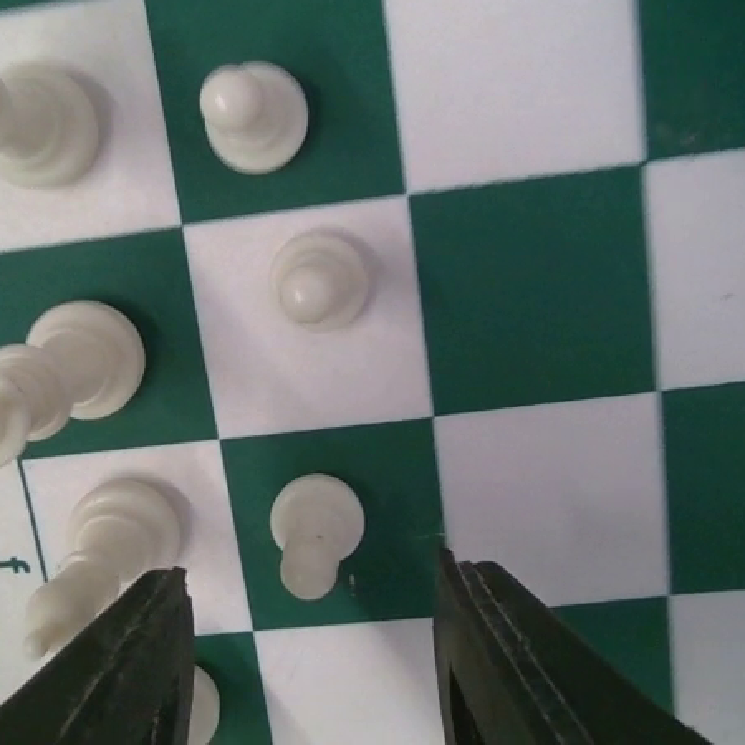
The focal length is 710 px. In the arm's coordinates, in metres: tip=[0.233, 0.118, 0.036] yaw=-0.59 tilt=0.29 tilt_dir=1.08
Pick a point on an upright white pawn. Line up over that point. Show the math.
Upright white pawn: pixel (317, 530)
Spot straight below the gripper: (331, 554)
Offset right in the picture ≈ -0.003 m
Offset up in the picture ≈ 0.002 m
Picture right, in the arm's axes = (cos(yaw), sin(yaw)) = (cos(-0.59), sin(-0.59)) = (0.831, -0.556)
Picture up, in the arm's axes = (-sin(yaw), cos(yaw)) = (0.556, 0.831)
Move = offset right * picture right + offset up * picture up = -0.003 * (0.831, -0.556) + 0.002 * (0.556, 0.831) = (-0.001, 0.003) m
New position = tip + move = (0.233, 0.118) + (-0.001, 0.003) = (0.232, 0.121) m
Length of the move = sqrt((-0.001)^2 + 0.003^2) = 0.003 m
Lined up before the move (within 0.02 m)? 0.003 < 0.02, so yes
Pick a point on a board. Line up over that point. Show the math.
Board: pixel (535, 282)
Spot straight below the gripper: (331, 554)
Offset right in the picture ≈ 0.033 m
Offset up in the picture ≈ 0.042 m
Picture right, in the arm's axes = (cos(yaw), sin(yaw)) = (cos(-0.59), sin(-0.59)) = (0.831, -0.556)
Picture up, in the arm's axes = (-sin(yaw), cos(yaw)) = (0.556, 0.831)
Move = offset right * picture right + offset up * picture up = 0.033 * (0.831, -0.556) + 0.042 * (0.556, 0.831) = (0.051, 0.017) m
New position = tip + move = (0.233, 0.118) + (0.051, 0.017) = (0.284, 0.135) m
Length of the move = sqrt(0.051^2 + 0.017^2) = 0.054 m
Lined up before the move (within 0.02 m)? 0.054 >= 0.02, so no
